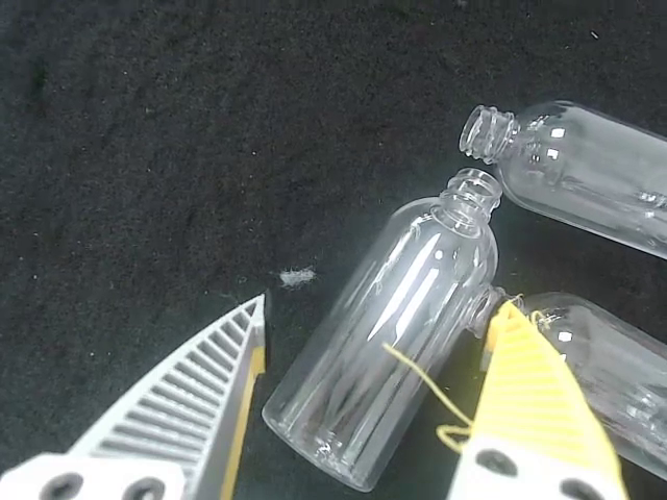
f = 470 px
What's the depth to point (95, 59)?
[A] 14.9 inches
[B] 3.6 inches
[C] 7.3 inches
Answer:
[C]
What's the depth to point (45, 403)?
[A] 6.4 inches
[B] 3.6 inches
Answer:
[A]
distance camera point (47, 335)
[A] 6.5 inches
[B] 3.4 inches
[C] 1.7 inches
[D] 0.9 inches
Answer:
[A]
What's the depth to point (31, 399)?
[A] 9.3 inches
[B] 6.4 inches
Answer:
[B]
